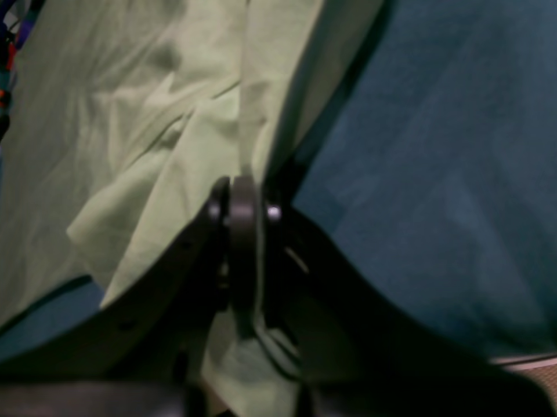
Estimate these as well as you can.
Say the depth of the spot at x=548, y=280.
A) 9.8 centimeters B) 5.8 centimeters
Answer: A
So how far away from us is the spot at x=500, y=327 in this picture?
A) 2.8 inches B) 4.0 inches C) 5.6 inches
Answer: B
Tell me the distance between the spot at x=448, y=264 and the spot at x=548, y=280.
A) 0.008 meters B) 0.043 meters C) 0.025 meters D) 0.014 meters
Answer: C
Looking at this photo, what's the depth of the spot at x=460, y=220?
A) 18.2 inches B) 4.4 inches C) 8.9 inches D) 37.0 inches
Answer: B
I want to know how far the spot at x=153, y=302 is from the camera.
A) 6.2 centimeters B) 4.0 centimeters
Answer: A
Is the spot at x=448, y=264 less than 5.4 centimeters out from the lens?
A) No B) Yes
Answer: A
